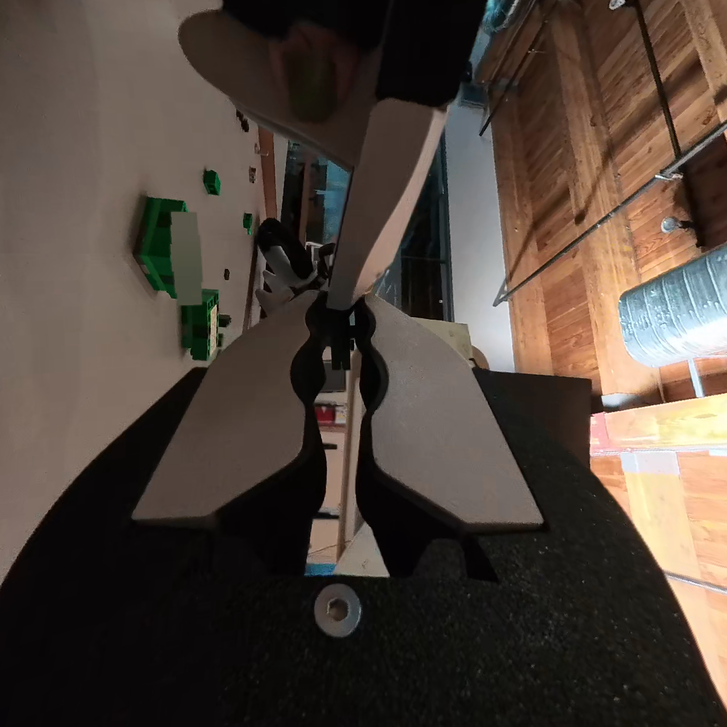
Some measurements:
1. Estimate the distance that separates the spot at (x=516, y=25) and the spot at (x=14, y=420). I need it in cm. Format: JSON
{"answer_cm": 605.0}
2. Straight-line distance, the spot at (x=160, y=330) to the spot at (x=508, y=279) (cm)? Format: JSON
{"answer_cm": 484.1}
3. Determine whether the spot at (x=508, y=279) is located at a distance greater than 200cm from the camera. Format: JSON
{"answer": true}
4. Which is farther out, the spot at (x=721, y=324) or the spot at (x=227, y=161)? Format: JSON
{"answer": "spot at (x=721, y=324)"}
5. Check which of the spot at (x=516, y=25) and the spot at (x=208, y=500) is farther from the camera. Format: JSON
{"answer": "spot at (x=516, y=25)"}
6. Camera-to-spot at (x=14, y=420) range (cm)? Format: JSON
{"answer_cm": 10.6}
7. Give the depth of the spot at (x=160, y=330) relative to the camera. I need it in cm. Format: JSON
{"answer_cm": 21.1}
